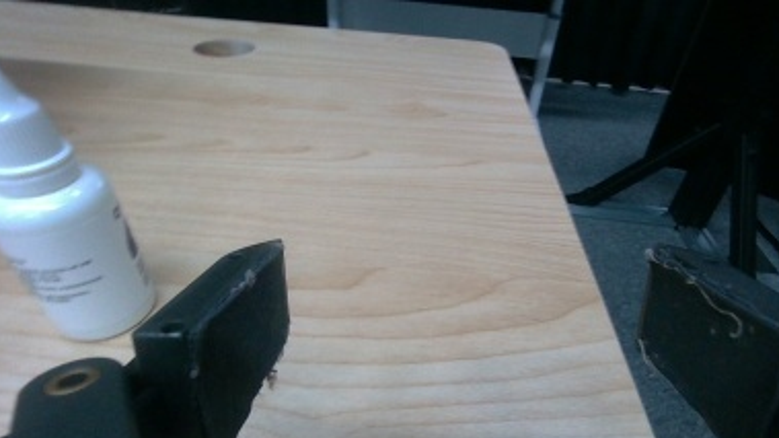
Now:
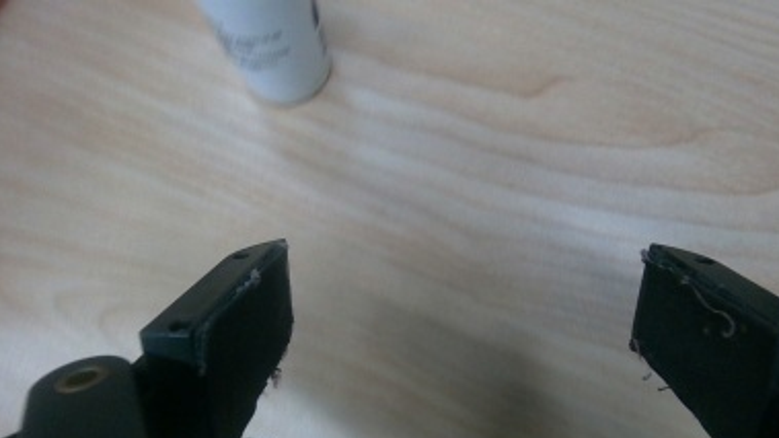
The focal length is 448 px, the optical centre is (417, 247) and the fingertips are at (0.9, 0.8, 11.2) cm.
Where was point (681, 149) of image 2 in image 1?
[487, 299]
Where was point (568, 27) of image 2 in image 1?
[372, 237]
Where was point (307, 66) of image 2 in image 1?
[125, 297]
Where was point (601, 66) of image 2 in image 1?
[404, 256]
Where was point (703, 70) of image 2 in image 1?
[483, 245]
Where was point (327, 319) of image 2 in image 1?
out of view
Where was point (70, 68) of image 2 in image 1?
out of view
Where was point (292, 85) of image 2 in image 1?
[107, 316]
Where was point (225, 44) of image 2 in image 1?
[28, 283]
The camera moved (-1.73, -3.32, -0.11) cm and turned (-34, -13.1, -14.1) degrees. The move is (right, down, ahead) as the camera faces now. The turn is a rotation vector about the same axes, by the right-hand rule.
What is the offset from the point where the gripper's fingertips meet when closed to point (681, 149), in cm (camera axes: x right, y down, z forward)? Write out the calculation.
In image 1: (487, 299)
Lens distortion: small
Corrected for the turn = (487, 299) rotated by (34, 13.1, 14.1) degrees = (633, 45)
Disparity in y = 45 − 149 = -104 px
Pixels from centre = 45 − 247 = -202 px
Depth = (focal length × move down − pixels from centre × move ahead) / disparity = (448 × (-3.32) − (-202) × (-0.11)) / (-104) = (-1487.36 − 22.22) / (-104) = -1509.58 / (-104) = 14.5 cm
Right of the camera = (x − centre x) × depth / focal length = (681 − 417) × 14.5 / 448 = 8.5 cm
Down from the camera = (y − centre y) × depth / focal length = (149 − 247) × 14.5 / 448 = -3.2 cm
Offset = (right, down, depth) − fingertips = (8.5, -3.2, 14.5) − (0.9, 0.8, 11.2) = (7.6, -4.0, 3.3) cm
If I closed now, would that point be between the fingertips? no
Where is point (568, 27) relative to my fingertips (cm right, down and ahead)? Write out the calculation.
In image 1: (372, 237)
Lens distortion: small
Corrected for the turn = (372, 237) rotated by (34, 13.1, 14.1) degrees = (523, -69)
Disparity in y = -69 − 27 = -96 px
Pixels from centre = -69 − 247 = -316 px
Depth = (focal length × move down − pixels from centre × move ahead) / disparity = (448 × (-3.32) − (-316) × (-0.11)) / (-96) = (-1487.36 − 34.76) / (-96) = -1522.12 / (-96) = 15.9 cm
Right of the camera = (x − centre x) × depth / focal length = (568 − 417) × 15.9 / 448 = 5.4 cm
Down from the camera = (y − centre y) × depth / focal length = (27 − 247) × 15.9 / 448 = -7.8 cm
Offset = (right, down, depth) − fingertips = (5.4, -7.8, 15.9) − (0.9, 0.8, 11.2) = (4.5, -8.6, 4.7) cm
If I closed now, would that point be between the fingertips? no
